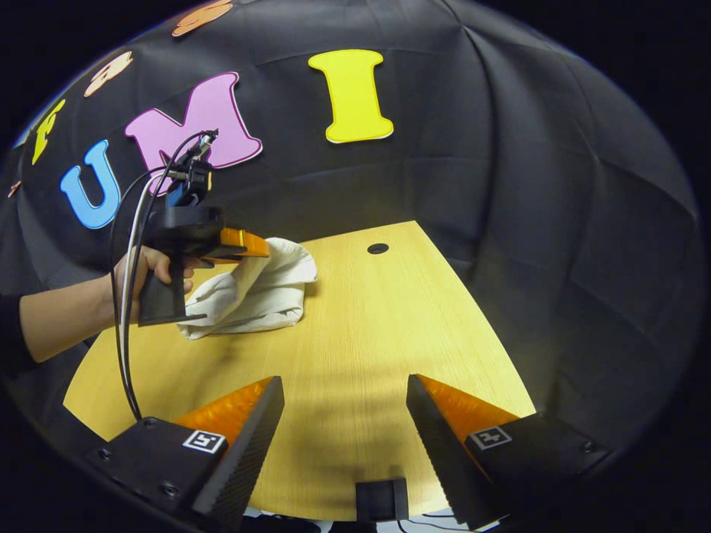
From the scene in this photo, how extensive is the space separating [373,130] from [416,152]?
138 millimetres

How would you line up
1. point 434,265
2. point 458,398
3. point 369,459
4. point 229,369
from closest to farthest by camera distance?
point 458,398, point 369,459, point 229,369, point 434,265

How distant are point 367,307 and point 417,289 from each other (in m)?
0.108

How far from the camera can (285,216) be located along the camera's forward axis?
691 mm

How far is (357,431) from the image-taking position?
24.5 cm

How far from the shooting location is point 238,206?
639 millimetres

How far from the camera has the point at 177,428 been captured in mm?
58

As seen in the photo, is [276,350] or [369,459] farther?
[276,350]

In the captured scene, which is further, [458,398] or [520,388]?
[520,388]

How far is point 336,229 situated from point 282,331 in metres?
0.418

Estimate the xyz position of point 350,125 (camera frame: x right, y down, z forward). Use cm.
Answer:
(-0.6, -40.3, 51.7)

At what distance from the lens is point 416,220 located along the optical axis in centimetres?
75.6

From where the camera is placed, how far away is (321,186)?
63.9 cm

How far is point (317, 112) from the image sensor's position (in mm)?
483

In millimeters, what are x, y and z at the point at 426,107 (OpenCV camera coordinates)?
(192, -471, 489)

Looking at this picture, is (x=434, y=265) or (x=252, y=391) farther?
(x=434, y=265)

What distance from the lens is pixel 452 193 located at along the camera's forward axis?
0.648m

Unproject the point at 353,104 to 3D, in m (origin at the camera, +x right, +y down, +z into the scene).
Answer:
(0.003, -0.452, 0.474)

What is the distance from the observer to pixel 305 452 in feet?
0.728

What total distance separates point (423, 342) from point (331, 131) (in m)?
0.569

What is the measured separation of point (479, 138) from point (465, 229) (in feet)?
1.042

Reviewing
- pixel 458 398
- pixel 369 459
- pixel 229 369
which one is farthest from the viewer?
pixel 229 369

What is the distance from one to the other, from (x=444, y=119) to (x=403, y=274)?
0.483 metres
